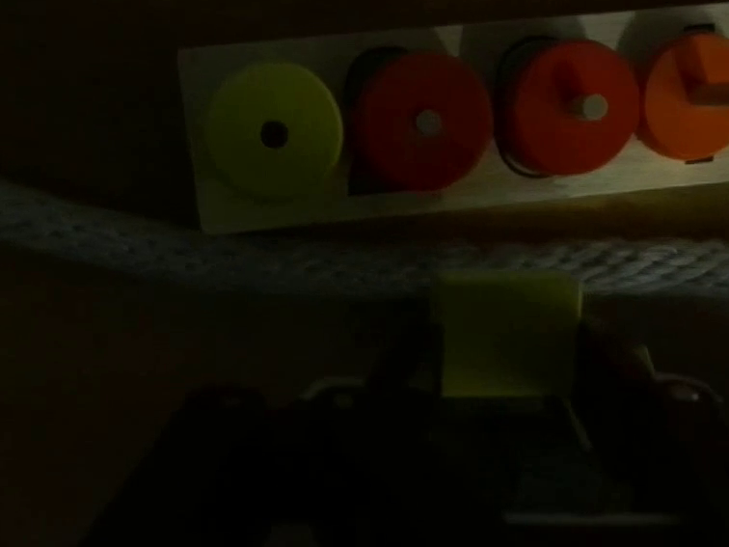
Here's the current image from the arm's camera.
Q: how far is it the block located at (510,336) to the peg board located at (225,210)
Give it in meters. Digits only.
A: 0.094
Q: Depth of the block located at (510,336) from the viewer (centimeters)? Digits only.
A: 15.9
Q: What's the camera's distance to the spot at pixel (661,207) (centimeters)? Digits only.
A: 23.1
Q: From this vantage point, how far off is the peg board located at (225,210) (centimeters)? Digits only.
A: 20.8
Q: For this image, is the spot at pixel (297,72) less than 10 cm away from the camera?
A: No.
